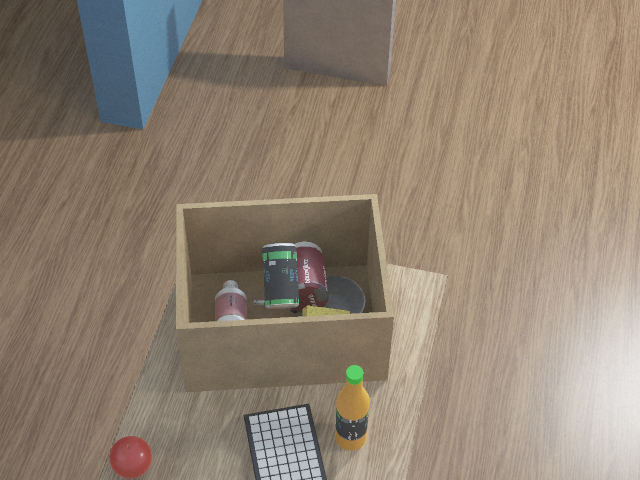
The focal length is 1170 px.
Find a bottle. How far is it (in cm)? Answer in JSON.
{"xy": [352, 411], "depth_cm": 211.3}
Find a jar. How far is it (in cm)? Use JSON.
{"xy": [311, 276], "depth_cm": 230.6}
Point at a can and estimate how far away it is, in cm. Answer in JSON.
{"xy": [280, 276], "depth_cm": 224.3}
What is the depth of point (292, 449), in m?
2.206
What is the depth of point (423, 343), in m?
2.378
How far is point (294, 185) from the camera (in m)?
3.641
